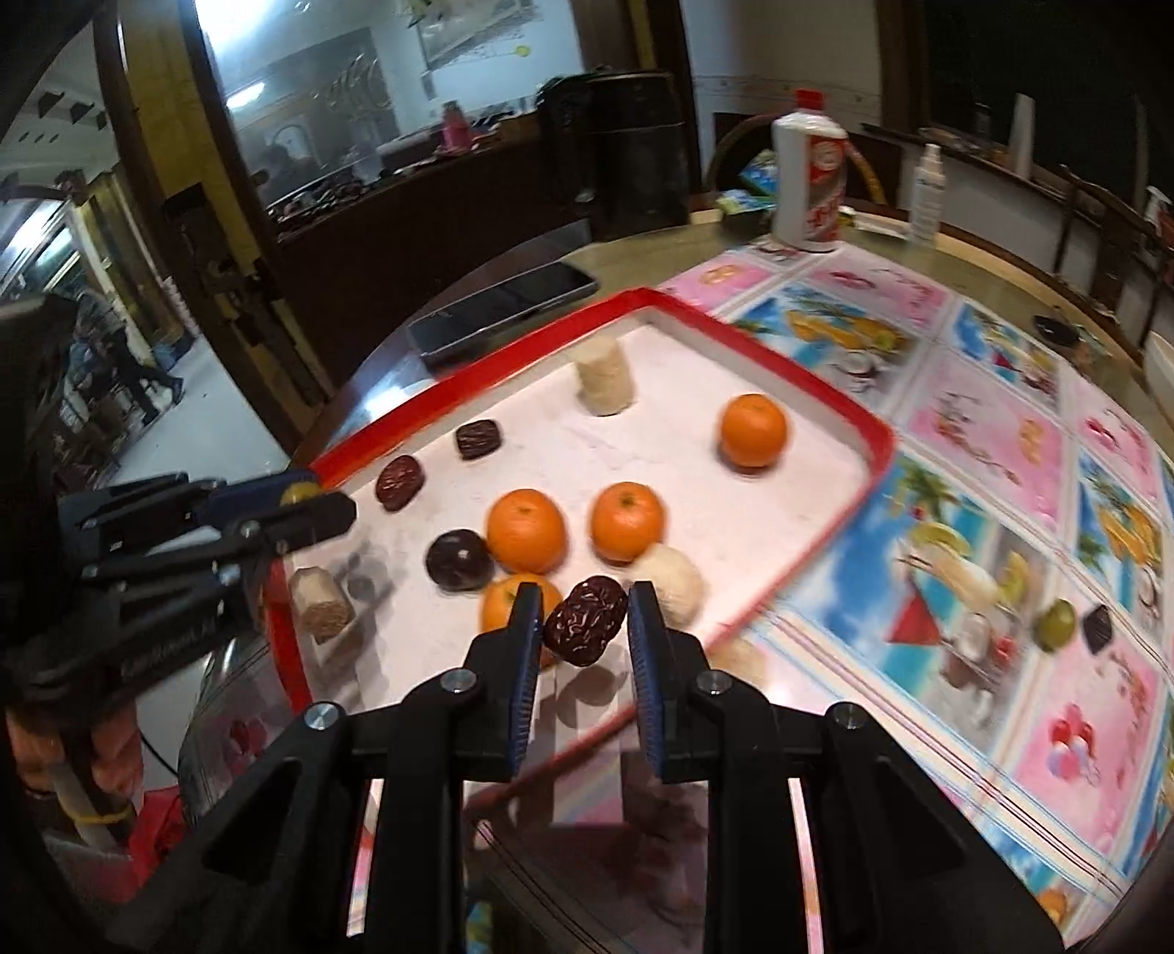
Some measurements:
### Please state how far the tray at (748, 531) has to travel left/right, up/down and forward/back, in directions relative to the camera, to get to the dark fruit at (458, 564). I need it in centimeters.
Left: 12.8 centimeters, down: 1.2 centimeters, back: 1.3 centimeters.

### Would the gripper, opening to 3.8 centimeters, be too small for the dark wrinkled date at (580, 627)?
No.

### The dark wrinkled date stays put; to reach it, must the dark fruit at (458, 564) move farther from the camera or closer to it?
Closer.

